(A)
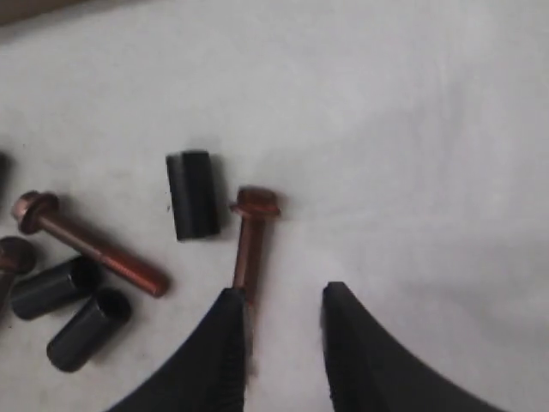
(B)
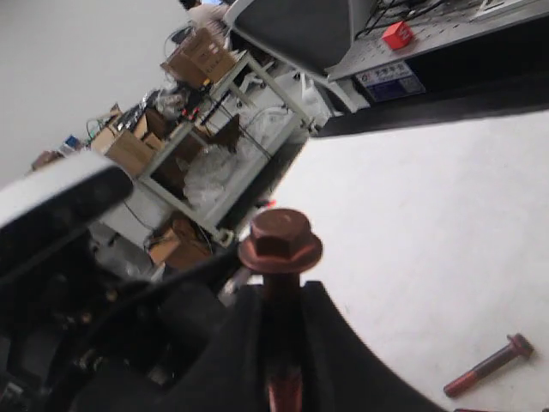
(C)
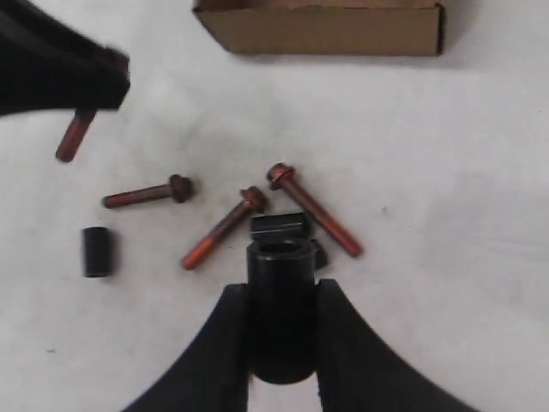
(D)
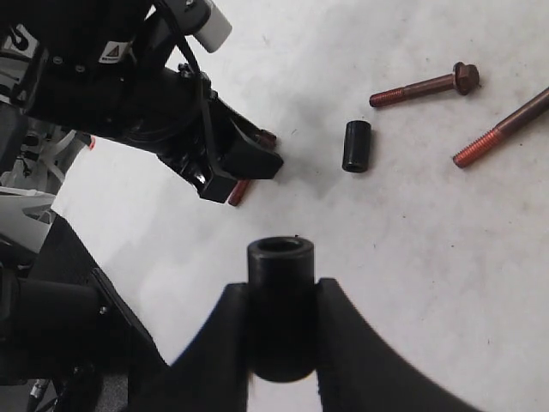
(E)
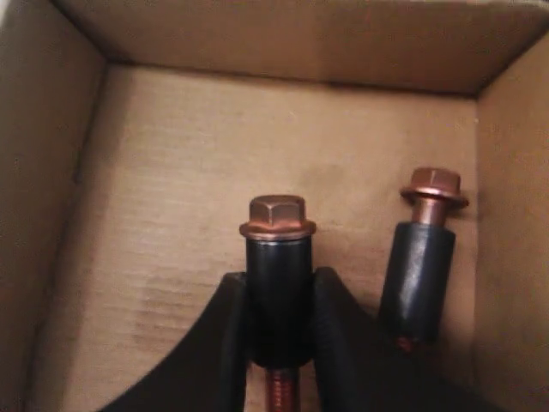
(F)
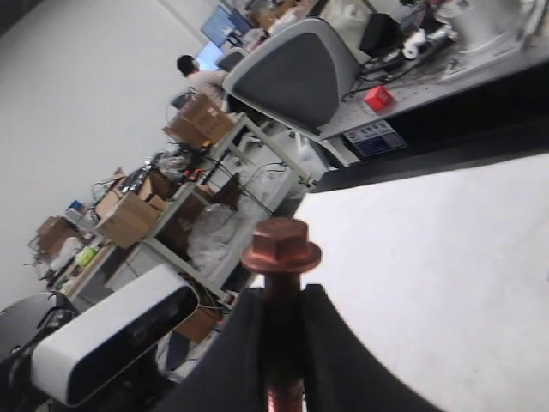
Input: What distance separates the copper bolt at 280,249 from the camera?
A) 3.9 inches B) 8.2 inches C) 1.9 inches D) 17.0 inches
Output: A
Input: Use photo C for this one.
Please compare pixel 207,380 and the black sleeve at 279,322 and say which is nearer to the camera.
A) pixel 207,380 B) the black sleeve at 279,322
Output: A
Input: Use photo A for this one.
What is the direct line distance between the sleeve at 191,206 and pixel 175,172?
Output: 0.6 inches.
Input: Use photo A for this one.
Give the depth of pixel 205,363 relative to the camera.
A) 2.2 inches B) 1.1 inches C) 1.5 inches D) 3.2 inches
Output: D
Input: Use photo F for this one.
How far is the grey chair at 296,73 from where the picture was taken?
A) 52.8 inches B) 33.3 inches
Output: A
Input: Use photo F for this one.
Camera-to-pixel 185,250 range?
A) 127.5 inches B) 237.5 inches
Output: A
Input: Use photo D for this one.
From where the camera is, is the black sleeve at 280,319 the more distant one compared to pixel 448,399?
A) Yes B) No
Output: A
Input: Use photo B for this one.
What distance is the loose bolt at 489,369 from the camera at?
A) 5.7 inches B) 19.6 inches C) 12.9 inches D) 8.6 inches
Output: C
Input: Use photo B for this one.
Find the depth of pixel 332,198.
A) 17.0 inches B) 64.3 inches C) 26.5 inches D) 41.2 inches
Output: C
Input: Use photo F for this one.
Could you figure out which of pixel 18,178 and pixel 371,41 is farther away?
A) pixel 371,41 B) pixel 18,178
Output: B
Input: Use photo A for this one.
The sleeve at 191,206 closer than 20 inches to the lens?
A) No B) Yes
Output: B
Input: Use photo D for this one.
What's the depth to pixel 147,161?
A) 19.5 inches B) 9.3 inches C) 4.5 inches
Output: A
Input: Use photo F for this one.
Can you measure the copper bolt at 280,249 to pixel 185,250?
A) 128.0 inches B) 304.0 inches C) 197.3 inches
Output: A
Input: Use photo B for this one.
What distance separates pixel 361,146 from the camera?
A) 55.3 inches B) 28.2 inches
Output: B
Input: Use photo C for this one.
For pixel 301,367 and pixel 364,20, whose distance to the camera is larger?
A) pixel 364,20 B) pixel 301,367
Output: A
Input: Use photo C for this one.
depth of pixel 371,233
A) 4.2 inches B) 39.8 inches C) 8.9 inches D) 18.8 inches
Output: C
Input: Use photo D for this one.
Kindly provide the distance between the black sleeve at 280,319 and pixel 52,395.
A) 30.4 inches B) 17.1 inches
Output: B
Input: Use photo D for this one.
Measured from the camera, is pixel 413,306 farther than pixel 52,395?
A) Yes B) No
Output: B
